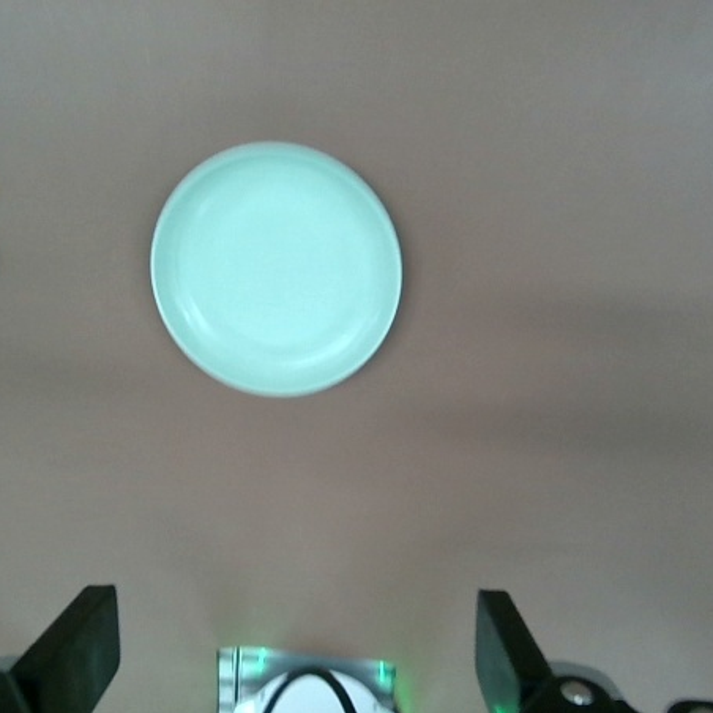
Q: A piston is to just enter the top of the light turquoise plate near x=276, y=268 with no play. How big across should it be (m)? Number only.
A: 0.190
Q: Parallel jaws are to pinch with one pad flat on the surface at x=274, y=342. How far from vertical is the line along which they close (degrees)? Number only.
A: 3
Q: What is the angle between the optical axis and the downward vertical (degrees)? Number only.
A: 19
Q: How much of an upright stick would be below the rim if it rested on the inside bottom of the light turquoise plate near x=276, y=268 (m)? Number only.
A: 0.019
